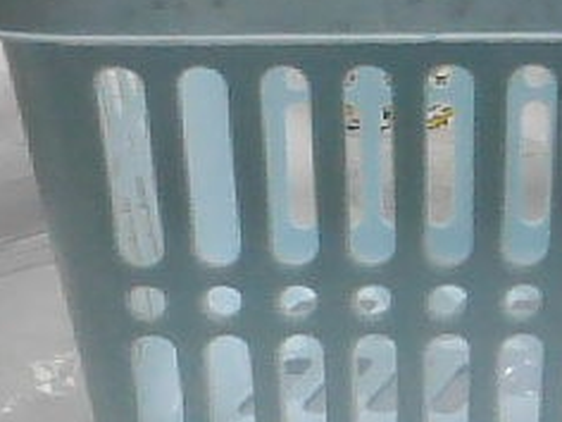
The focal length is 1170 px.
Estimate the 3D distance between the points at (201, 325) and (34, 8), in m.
0.094
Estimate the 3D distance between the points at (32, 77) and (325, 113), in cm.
7.0
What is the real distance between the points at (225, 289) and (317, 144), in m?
0.046
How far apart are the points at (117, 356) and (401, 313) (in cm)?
7.6
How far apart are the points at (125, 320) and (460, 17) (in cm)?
12.3
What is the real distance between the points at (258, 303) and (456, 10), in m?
0.098
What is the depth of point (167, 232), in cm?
28.6
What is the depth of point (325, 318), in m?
0.298
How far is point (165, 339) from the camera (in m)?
0.300
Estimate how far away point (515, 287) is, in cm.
29.3
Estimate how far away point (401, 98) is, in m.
0.271
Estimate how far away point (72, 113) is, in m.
0.275
